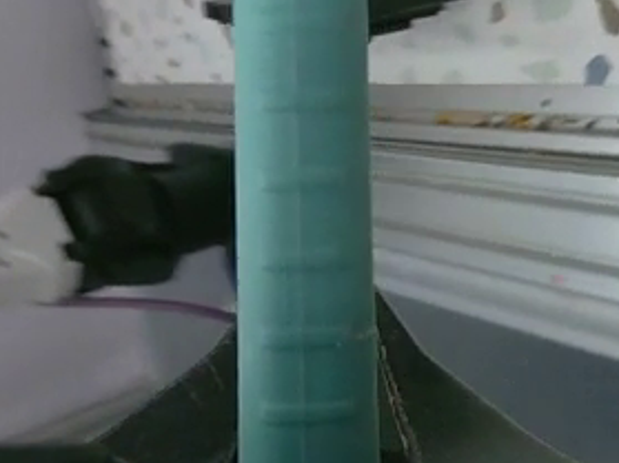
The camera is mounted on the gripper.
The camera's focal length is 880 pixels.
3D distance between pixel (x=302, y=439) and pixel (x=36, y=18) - 84 cm.
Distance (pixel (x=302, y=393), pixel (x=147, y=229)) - 52 cm.
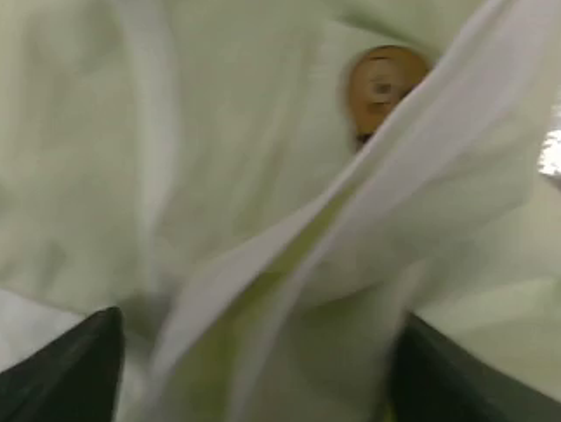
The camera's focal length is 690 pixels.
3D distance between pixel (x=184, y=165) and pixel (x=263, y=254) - 4 cm.
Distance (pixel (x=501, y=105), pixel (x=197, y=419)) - 8 cm.
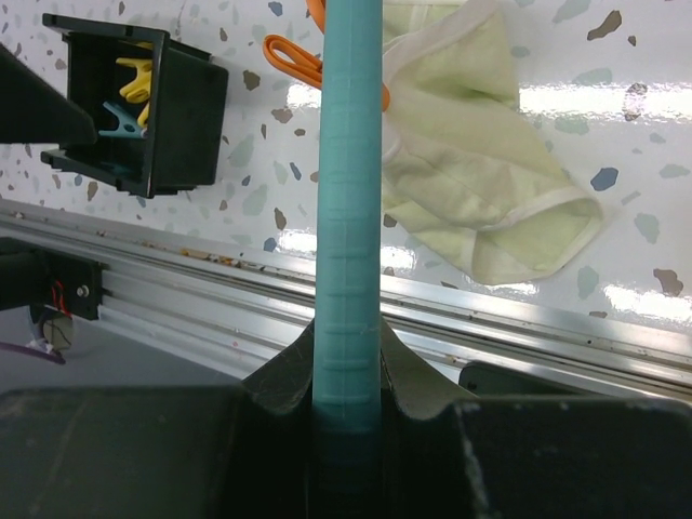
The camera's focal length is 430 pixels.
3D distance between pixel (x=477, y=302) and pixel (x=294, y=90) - 22 cm.
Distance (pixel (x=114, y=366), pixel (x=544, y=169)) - 50 cm.
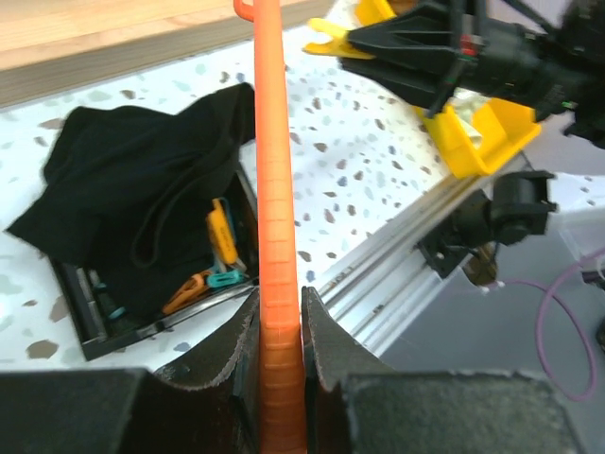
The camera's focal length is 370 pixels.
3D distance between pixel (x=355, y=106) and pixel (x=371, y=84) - 6 cm.
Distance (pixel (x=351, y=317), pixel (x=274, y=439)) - 38 cm.
